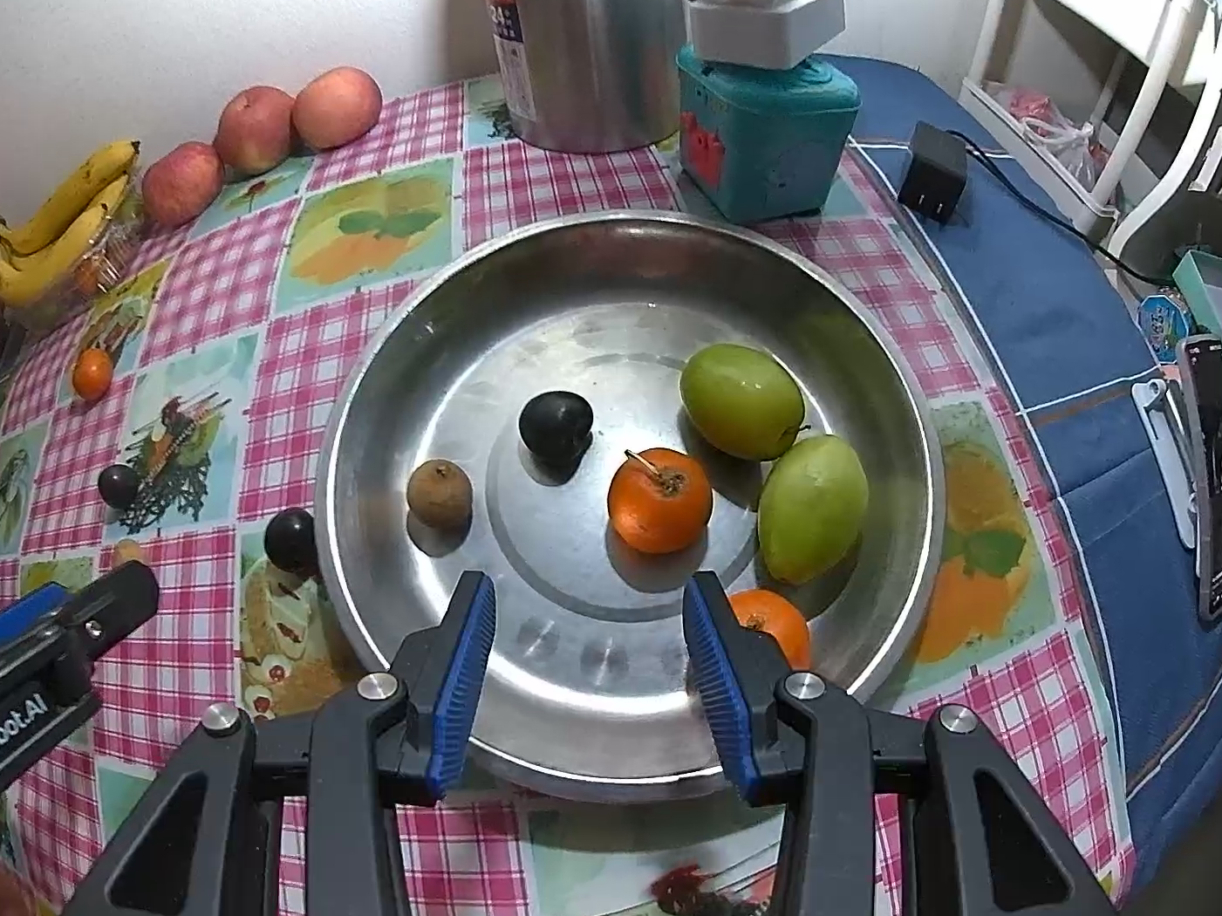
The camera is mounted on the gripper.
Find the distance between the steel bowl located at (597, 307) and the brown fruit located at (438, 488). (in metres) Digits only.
0.114
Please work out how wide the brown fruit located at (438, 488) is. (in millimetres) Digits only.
25
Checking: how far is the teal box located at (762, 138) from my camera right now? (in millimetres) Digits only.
212
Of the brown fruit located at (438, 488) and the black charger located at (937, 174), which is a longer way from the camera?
black charger
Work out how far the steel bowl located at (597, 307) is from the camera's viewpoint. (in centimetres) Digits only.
24.4
